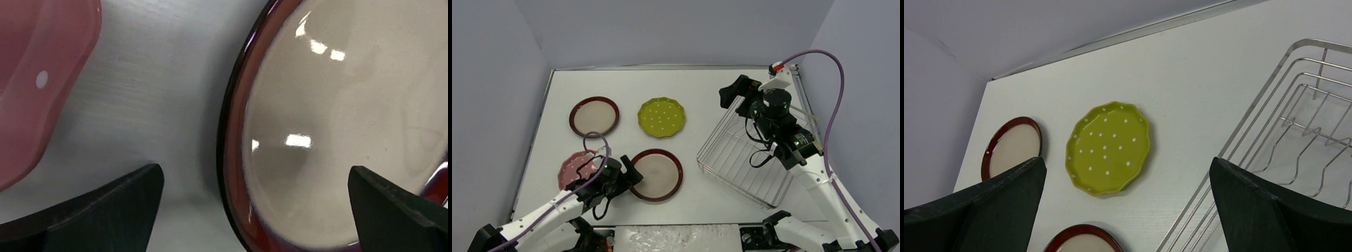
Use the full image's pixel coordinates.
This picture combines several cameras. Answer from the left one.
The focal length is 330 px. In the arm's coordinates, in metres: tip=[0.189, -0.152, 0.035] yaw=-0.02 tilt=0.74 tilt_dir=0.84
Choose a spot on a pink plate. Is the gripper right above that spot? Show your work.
Pink plate: pixel (38, 45)
Where the gripper would land: (241, 161)
Gap right in the picture ≈ -0.071 m
Gap up in the picture ≈ 0.059 m
Picture right, in the arm's axes = (cos(yaw), sin(yaw)) = (cos(-0.02), sin(-0.02)) = (1.000, -0.020)
Picture up, in the arm's axes = (-sin(yaw), cos(yaw)) = (0.020, 1.000)
Move = gap right × picture right + gap up × picture up = -0.071 × (1.000, -0.020) + 0.059 × (0.020, 1.000) = (-0.070, 0.060) m
Goal = tip + move = (0.189, -0.152) + (-0.070, 0.060) = (0.119, -0.092) m
Distance to move = √((-0.070)² + 0.060²) = 0.092 m
Lined up (within 0.02 m)? 0.092 ≥ 0.02, so no
